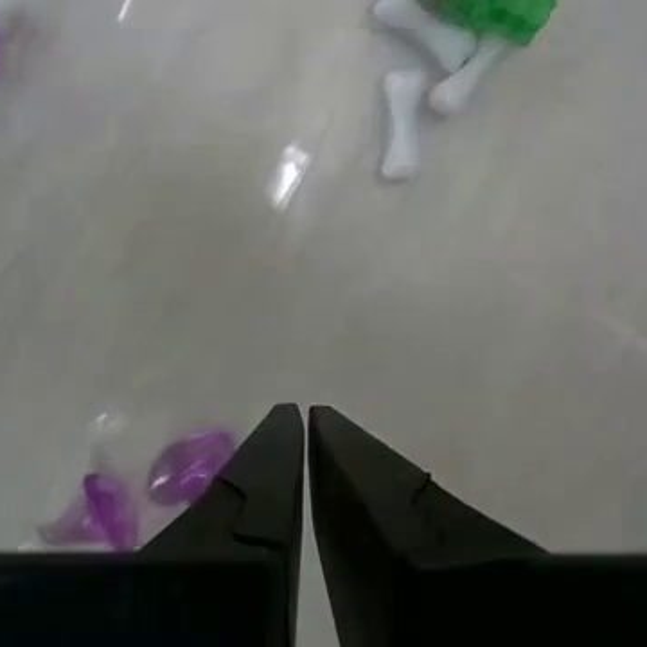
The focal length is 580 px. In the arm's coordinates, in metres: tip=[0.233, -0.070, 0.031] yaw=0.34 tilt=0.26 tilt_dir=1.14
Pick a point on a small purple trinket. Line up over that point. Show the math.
Small purple trinket: at (189, 464)
Going straight down, the gripper lands at: (268, 381)
Gap right in the picture ≈ -0.020 m
Gap up in the picture ≈ -0.021 m
Picture right, in the arm's axes = (cos(yaw), sin(yaw)) = (cos(0.34), sin(0.34)) = (0.943, 0.333)
Picture up, in the arm's axes = (-sin(yaw), cos(yaw)) = (-0.333, 0.943)
Move = gap right × picture right + gap up × picture up = -0.020 × (0.943, 0.333) + (-0.021) × (-0.333, 0.943) = (-0.012, -0.026) m
Target = tip + move = (0.233, -0.070) + (-0.012, -0.026) = (0.221, -0.096) m
Distance to move = √((-0.012)² + (-0.026)²) = 0.029 m
Lined up before the move (within 0.02 m)? 0.029 ≥ 0.02, so no
